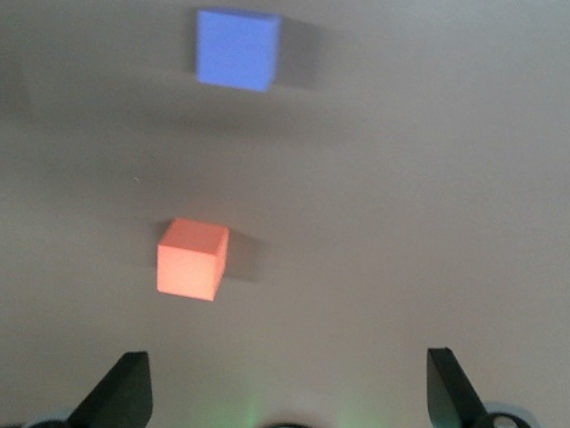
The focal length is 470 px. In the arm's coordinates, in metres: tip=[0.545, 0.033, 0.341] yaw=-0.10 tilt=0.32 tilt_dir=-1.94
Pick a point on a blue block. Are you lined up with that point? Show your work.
Blue block: at (237, 44)
Spot straight below the gripper: (334, 105)
Error right in the picture ≈ -0.080 m
Error up in the picture ≈ 0.068 m
Picture right, in the arm's axes = (cos(yaw), sin(yaw)) = (cos(-0.10), sin(-0.10)) = (0.995, -0.100)
Picture up, in the arm's axes = (-sin(yaw), cos(yaw)) = (0.100, 0.995)
Move = error right × picture right + error up × picture up = -0.080 × (0.995, -0.100) + 0.068 × (0.100, 0.995) = (-0.073, 0.076) m
Goal = tip + move = (0.545, 0.033) + (-0.073, 0.076) = (0.472, 0.109) m
Length of the move = √((-0.073)² + 0.076²) = 0.105 m
Lined up (within 0.02 m)? 0.105 ≥ 0.02, so no
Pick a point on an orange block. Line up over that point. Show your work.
Orange block: at (193, 246)
Spot straight below the gripper: (334, 105)
Error right in the picture ≈ -0.149 m
Error up in the picture ≈ -0.143 m
Picture right, in the arm's axes = (cos(yaw), sin(yaw)) = (cos(-0.10), sin(-0.10)) = (0.995, -0.100)
Picture up, in the arm's axes = (-sin(yaw), cos(yaw)) = (0.100, 0.995)
Move = error right × picture right + error up × picture up = -0.149 × (0.995, -0.100) + (-0.143) × (0.100, 0.995) = (-0.163, -0.127) m
Goal = tip + move = (0.545, 0.033) + (-0.163, -0.127) = (0.382, -0.094) m
Length of the move = √((-0.163)² + (-0.127)²) = 0.207 m
Lined up already (within 0.02 m)? 0.207 ≥ 0.02, so no
